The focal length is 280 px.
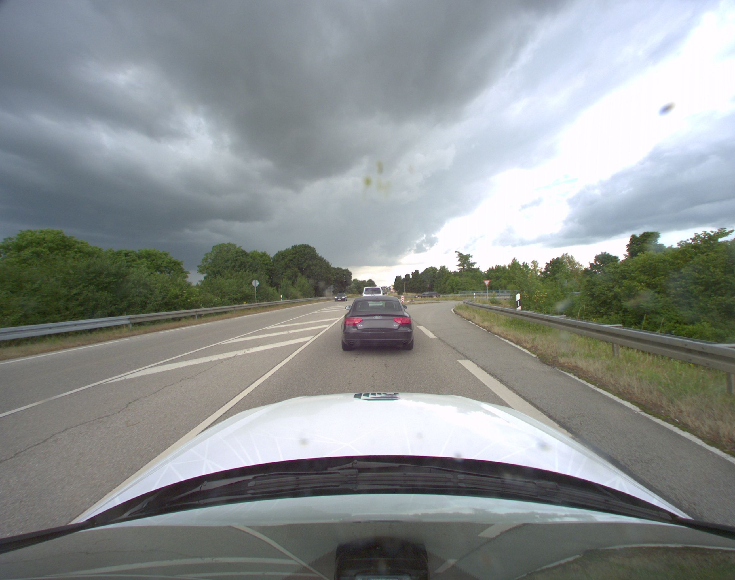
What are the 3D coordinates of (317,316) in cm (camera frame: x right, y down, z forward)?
(-346, 175, 1721)

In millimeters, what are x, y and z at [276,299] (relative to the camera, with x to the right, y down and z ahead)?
(-11207, 1315, 31930)

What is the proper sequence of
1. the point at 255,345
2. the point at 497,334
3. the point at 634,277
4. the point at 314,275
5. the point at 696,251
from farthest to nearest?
1. the point at 314,275
2. the point at 634,277
3. the point at 696,251
4. the point at 497,334
5. the point at 255,345

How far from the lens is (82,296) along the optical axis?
34.4ft

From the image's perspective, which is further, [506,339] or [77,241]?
[77,241]

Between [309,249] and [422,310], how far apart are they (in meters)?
43.4

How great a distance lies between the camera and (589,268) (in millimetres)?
58002

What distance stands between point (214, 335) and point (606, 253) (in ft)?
228

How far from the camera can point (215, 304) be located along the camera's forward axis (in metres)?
19.0

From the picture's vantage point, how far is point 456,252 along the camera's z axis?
61.5m

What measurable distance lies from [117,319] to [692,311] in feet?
76.6

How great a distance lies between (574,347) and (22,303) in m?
16.0

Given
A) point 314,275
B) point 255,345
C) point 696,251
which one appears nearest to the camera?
point 255,345

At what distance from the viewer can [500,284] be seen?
219ft

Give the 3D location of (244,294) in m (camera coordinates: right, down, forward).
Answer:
(-10.55, 0.48, 22.63)

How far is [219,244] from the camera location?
6327 centimetres

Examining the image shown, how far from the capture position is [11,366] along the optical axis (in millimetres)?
6016

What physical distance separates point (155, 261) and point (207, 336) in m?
40.9

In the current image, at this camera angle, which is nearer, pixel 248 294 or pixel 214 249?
pixel 248 294

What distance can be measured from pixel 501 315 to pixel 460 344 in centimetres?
697

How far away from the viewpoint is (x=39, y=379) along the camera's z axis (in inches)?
200

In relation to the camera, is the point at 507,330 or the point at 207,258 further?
the point at 207,258

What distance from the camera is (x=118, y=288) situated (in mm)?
12647
